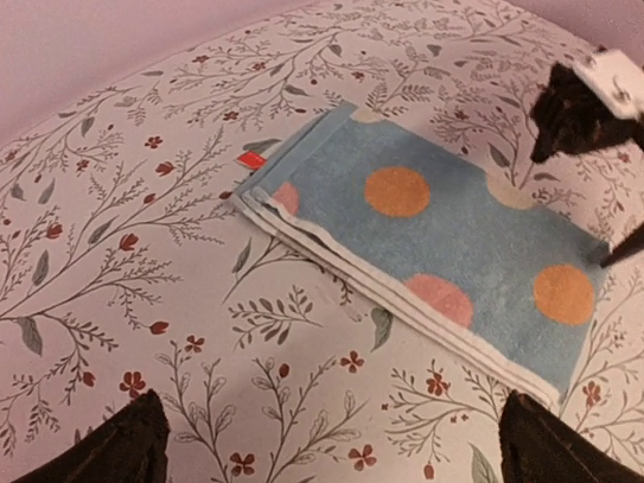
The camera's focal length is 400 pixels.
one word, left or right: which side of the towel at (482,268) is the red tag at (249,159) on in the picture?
Left
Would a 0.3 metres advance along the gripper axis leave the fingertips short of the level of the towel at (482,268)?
No
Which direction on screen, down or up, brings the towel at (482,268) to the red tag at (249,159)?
Up
